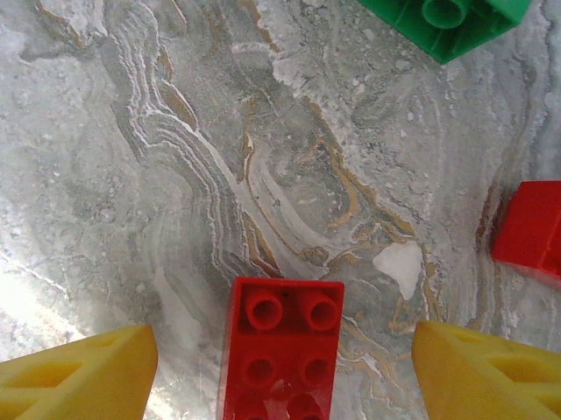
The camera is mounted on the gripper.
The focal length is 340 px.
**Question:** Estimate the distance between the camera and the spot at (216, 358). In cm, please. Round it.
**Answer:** 11 centimetres

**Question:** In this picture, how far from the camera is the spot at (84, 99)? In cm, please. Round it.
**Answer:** 10 centimetres

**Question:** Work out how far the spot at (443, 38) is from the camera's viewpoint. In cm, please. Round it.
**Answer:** 12 centimetres

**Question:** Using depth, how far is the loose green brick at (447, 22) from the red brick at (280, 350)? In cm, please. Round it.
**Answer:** 11 centimetres

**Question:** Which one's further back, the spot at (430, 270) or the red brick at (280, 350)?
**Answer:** The spot at (430, 270)

